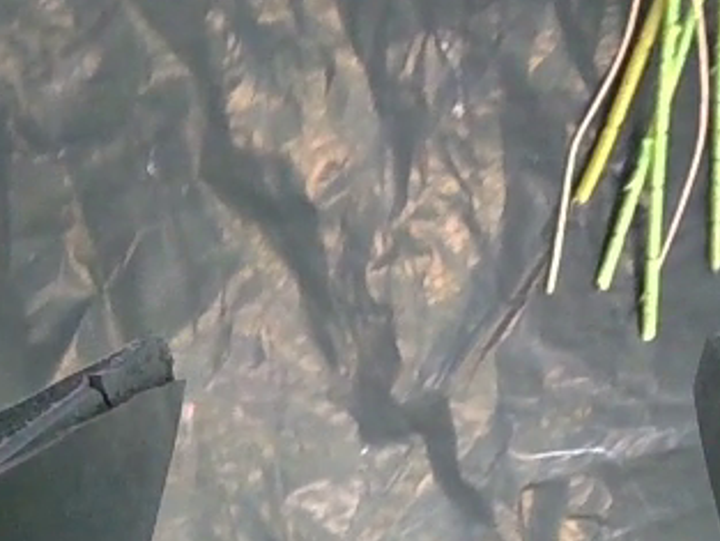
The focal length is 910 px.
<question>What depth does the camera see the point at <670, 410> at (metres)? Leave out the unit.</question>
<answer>0.395</answer>
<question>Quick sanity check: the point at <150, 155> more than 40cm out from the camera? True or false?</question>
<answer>False.</answer>
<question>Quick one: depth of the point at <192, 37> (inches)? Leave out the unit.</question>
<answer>11.6</answer>
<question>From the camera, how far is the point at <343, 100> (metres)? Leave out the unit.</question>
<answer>0.315</answer>
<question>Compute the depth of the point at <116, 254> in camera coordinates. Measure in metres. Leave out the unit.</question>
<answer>0.299</answer>
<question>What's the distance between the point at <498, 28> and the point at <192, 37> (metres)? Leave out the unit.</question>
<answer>0.112</answer>
